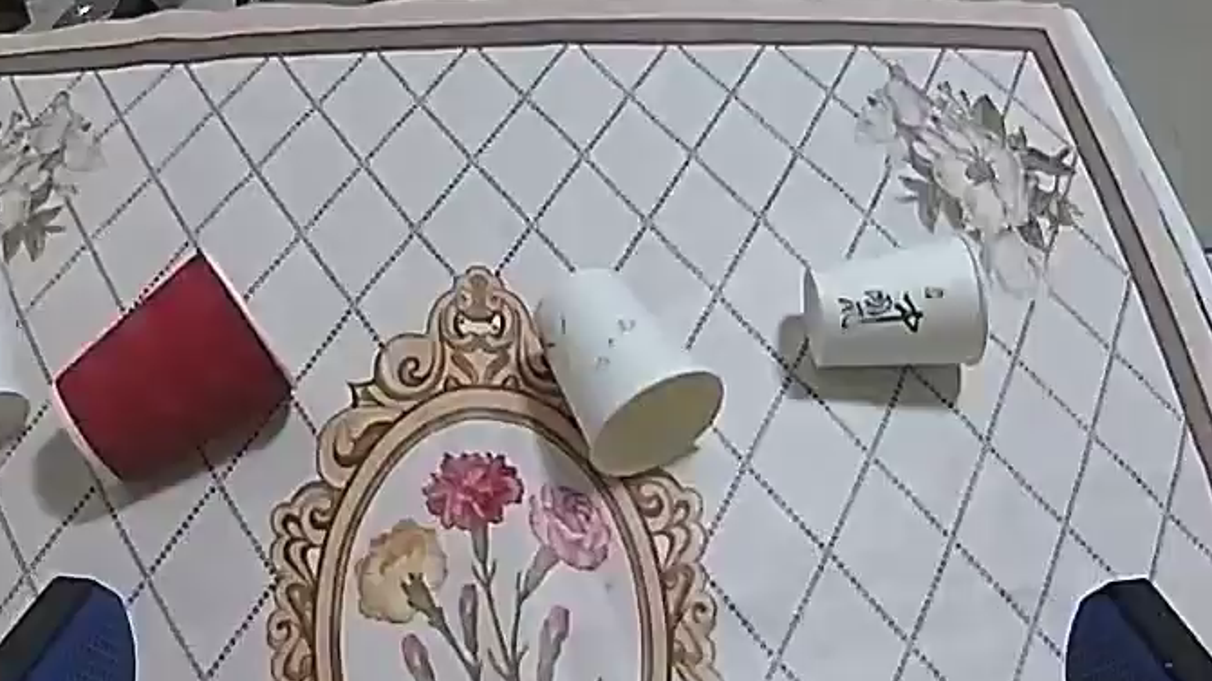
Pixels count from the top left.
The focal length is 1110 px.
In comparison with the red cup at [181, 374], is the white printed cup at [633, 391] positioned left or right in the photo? right
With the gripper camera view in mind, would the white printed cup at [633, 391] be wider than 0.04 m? yes
